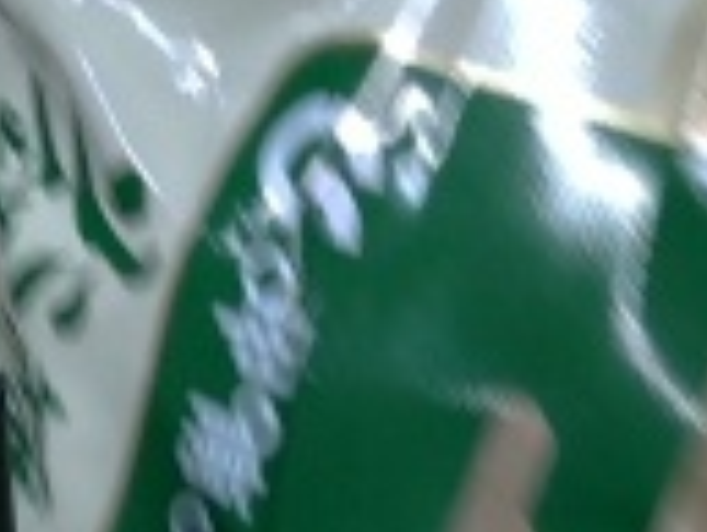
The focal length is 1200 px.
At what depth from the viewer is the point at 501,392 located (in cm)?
10.3

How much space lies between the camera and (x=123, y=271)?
131 millimetres

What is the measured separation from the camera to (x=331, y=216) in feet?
0.37

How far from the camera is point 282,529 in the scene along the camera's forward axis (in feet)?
0.37

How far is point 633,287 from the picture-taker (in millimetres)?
99

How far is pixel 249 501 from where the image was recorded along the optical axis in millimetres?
115

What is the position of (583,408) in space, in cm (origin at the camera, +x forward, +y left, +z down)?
(10.0, -1.9, 1.2)

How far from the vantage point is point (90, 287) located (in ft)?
0.44

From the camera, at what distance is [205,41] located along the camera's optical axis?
129mm

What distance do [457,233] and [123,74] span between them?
0.05m

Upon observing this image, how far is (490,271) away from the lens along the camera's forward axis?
0.343 feet

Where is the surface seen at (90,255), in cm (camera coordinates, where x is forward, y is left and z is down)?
(13.5, 3.0, -0.1)

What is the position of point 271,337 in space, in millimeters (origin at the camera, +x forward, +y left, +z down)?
(115, 8, 7)
